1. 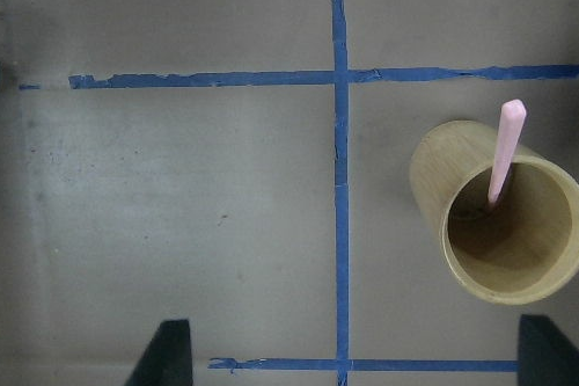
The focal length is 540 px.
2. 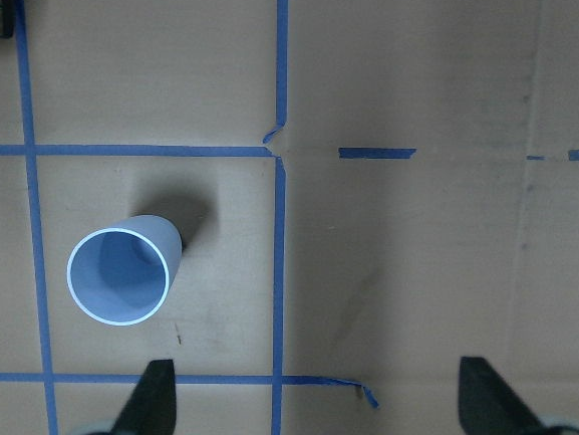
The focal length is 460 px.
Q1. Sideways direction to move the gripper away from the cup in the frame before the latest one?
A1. Left

